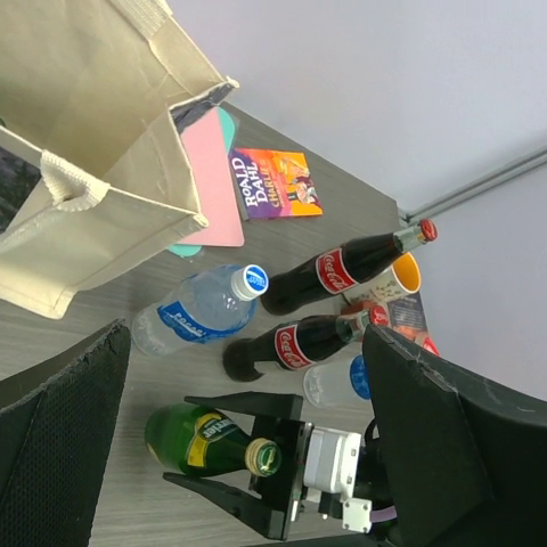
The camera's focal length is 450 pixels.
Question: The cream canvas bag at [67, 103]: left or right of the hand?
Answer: Left

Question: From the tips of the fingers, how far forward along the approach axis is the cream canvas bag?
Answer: Roughly 0.285 m

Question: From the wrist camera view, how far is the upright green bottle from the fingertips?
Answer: Roughly 0.296 m

